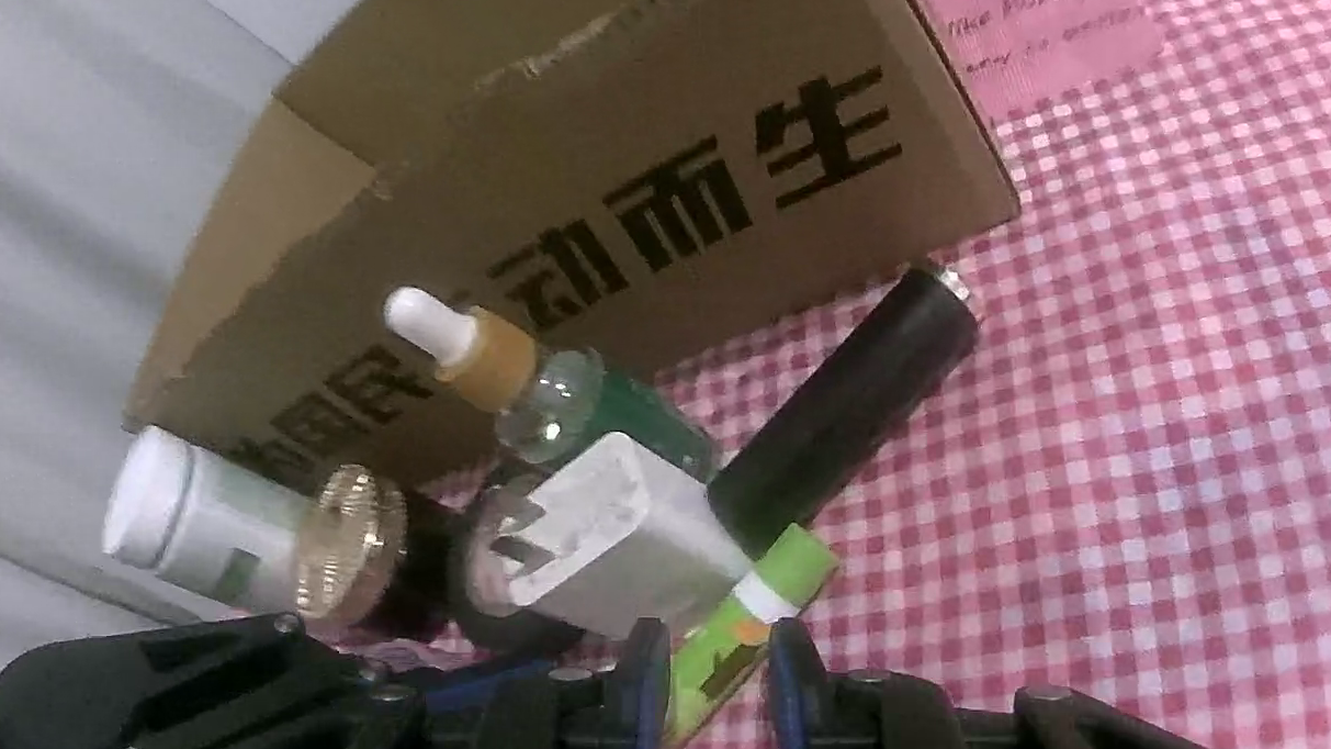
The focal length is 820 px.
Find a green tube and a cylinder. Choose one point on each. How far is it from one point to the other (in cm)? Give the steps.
Green tube: pixel (722, 652), depth ≈ 17.7 cm
Cylinder: pixel (917, 335), depth ≈ 17.5 cm
Difference across the image ≈ 8.2 cm
Depth difference = 17.7 - 17.5 = 0.2 cm
Distance = sqrt(difference across the image^2 + depth difference^2) = sqrt(8.2^2 + 0.2^2) = 8.2 cm
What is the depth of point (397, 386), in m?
0.239
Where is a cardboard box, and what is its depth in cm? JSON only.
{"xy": [655, 102], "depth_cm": 15.0}
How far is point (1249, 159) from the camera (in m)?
0.161
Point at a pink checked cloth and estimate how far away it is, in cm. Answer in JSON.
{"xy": [1259, 469], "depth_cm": 13.7}
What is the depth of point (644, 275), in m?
0.200
